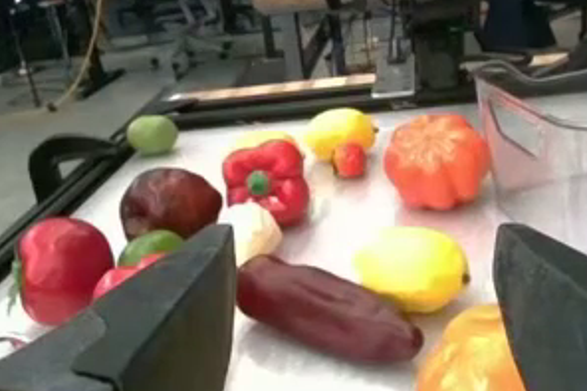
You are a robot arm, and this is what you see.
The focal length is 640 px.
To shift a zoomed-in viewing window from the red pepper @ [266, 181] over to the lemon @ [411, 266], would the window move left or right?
Right
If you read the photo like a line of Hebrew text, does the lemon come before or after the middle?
Before
